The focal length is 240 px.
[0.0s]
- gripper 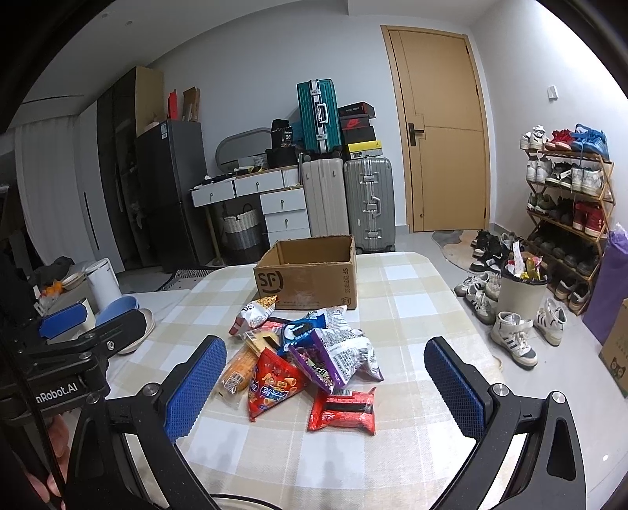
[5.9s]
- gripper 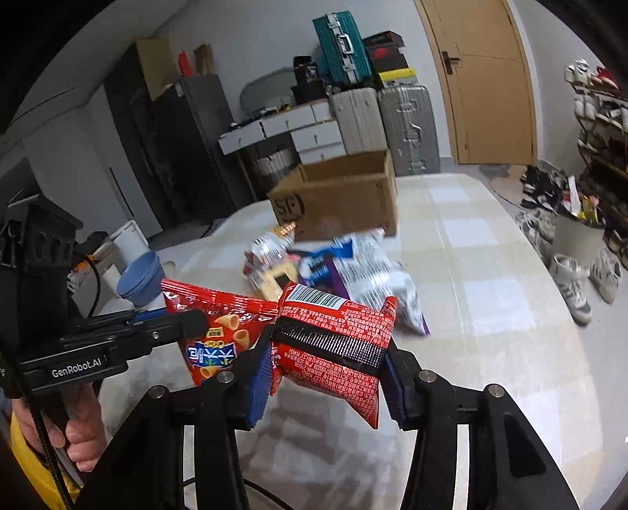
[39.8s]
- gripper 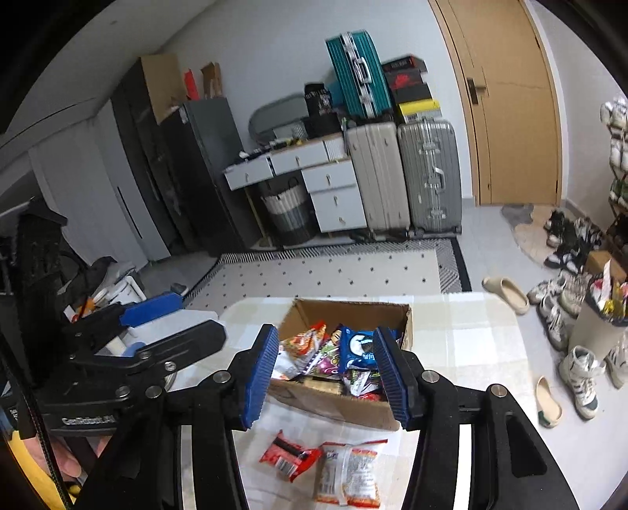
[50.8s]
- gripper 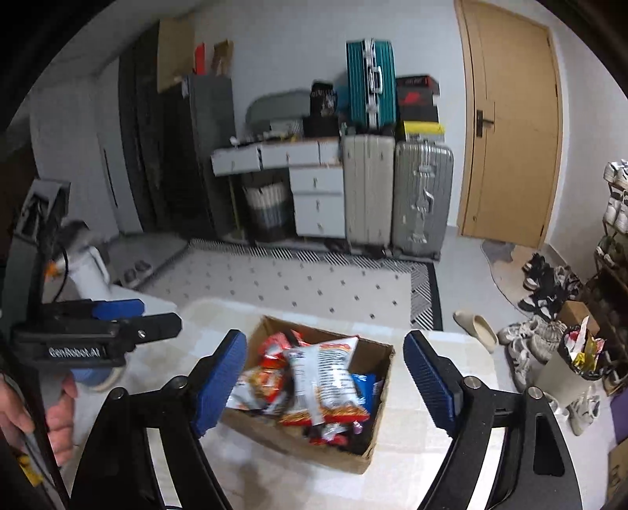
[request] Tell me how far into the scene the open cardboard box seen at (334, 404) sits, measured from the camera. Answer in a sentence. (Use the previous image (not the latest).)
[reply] Its depth is about 0.9 feet.
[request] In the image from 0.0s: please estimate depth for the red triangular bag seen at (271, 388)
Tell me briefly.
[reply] Estimated at 0.9 feet.
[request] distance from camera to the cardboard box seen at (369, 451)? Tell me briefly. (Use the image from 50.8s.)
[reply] Maybe 0.6 feet.
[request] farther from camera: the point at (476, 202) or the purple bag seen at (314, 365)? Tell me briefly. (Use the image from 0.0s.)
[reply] The point at (476, 202), I'd say.
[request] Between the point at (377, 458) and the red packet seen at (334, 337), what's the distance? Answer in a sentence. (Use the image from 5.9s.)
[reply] My estimate is 0.4 feet.
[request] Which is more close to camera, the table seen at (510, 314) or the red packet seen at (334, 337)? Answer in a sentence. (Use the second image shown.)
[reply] Pretty sure it's the red packet.
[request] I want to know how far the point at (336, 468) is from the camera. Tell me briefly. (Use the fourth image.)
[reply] Estimated at 0.8 feet.
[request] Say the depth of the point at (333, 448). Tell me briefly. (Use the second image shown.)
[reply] Approximately 0.5 feet.
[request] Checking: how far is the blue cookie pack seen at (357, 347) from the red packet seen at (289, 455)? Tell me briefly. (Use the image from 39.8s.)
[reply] 0.6 feet
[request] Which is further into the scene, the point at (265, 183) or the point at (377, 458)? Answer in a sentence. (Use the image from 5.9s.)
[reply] The point at (265, 183) is further.
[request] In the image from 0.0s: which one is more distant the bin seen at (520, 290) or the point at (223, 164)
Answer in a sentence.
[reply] The point at (223, 164) is further away.
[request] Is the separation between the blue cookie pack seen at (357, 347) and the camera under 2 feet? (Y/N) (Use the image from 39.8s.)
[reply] Y.
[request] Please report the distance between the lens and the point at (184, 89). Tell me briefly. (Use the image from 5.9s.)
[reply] About 4.5 feet.
